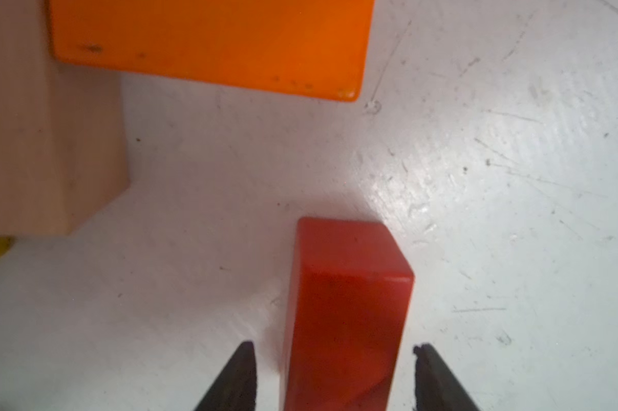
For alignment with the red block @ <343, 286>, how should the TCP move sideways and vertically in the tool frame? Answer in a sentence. Getting the TCP in line with the red block @ <343, 286> takes 0.1 inches to the right and 1.1 inches up.
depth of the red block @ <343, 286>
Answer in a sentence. The camera is separated from the red block @ <343, 286> by 3.3 inches.
